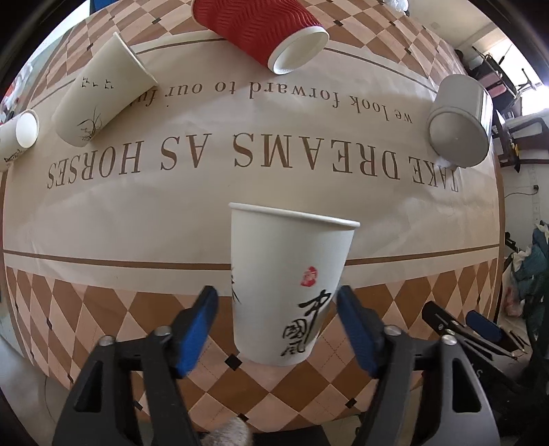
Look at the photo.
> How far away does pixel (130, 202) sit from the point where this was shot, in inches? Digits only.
5.5
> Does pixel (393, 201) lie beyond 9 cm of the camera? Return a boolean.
True
